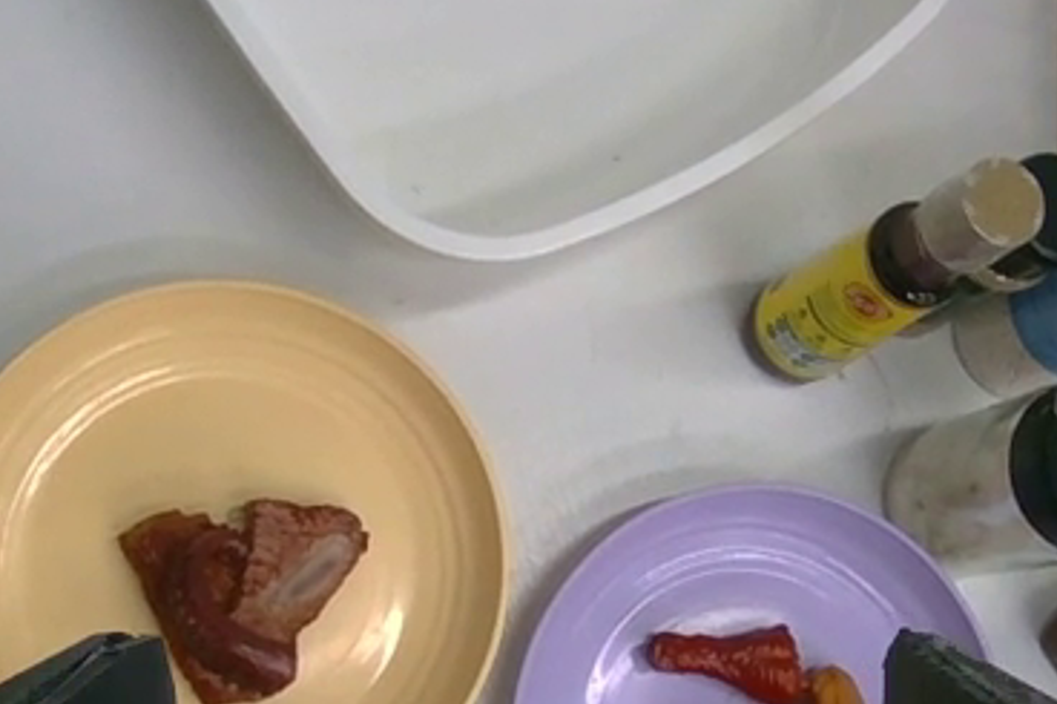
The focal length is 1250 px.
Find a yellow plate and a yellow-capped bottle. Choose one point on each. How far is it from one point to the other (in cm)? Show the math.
Yellow plate: pixel (216, 395), depth ≈ 45.8 cm
Yellow-capped bottle: pixel (909, 265), depth ≈ 40.3 cm
Offset in the image plane ≈ 24.0 cm
Depth offset = 45.8 − 40.3 = 5.5 cm
Straight-line distance = √(offset in the image plane² + depth offset²) = √(24.0² + 5.5²) = 24.6 cm
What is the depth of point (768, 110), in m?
0.486
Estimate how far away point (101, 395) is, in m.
0.444
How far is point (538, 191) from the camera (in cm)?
49.9
